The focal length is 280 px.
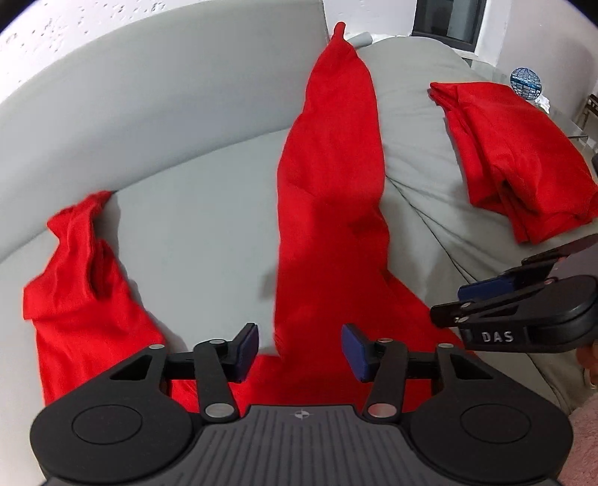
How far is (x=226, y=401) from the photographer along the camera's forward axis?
0.061 m

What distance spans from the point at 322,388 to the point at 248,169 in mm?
270

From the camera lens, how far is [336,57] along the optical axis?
34.8cm

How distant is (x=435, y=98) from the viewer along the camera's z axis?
31.5 centimetres

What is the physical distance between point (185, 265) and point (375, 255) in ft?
0.594

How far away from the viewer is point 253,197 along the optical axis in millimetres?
308

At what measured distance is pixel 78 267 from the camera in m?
0.226

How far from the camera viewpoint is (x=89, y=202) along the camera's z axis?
0.929 feet

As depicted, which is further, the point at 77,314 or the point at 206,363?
the point at 77,314

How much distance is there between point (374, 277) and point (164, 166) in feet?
1.184

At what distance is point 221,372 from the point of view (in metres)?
0.075

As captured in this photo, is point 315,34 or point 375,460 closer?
point 375,460

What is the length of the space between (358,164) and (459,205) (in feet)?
0.420

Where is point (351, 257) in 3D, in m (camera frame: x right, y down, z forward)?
(0.041, -0.002, 0.232)

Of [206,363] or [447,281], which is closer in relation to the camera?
[206,363]

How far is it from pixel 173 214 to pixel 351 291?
0.714 feet

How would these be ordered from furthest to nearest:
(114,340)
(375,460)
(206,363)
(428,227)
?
(428,227)
(114,340)
(206,363)
(375,460)

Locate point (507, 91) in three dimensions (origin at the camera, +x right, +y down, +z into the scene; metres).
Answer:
(0.309, -0.255, 0.277)

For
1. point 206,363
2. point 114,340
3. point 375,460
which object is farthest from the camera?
point 114,340

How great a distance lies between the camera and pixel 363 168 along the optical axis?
0.305m

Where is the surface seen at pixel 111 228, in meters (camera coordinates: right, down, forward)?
(-0.237, -0.039, 0.287)

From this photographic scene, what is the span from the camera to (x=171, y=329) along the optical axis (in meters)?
0.220

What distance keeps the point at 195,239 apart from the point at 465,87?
398 mm
